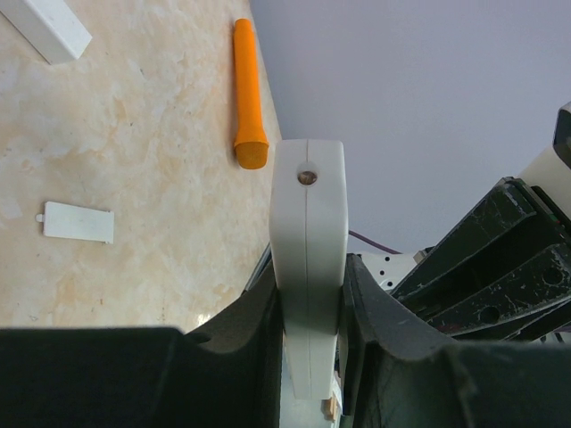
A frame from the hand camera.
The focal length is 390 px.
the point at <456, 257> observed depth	187 mm
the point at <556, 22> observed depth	615 mm
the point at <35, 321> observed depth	259 mm
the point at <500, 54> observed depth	659 mm
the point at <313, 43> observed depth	731 mm
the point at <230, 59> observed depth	580 mm
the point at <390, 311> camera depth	90 mm
